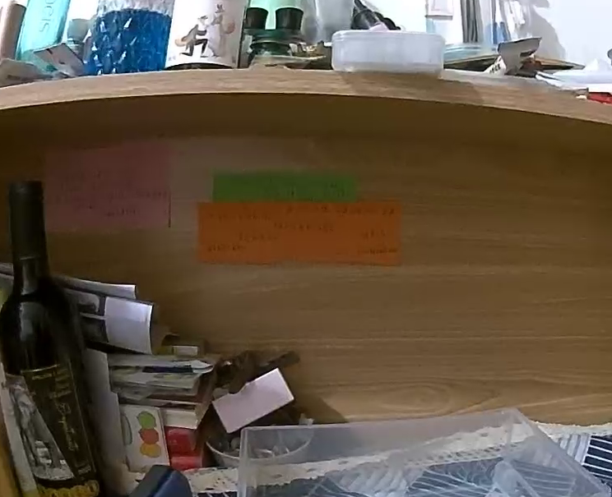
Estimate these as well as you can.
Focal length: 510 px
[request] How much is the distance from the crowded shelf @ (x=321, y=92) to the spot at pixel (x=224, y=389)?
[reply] 284 millimetres
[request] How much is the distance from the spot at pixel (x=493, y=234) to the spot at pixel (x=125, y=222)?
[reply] 384 millimetres
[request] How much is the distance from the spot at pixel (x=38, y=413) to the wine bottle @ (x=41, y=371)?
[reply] 32 millimetres
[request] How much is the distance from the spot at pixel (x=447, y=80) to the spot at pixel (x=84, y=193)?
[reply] 380 millimetres
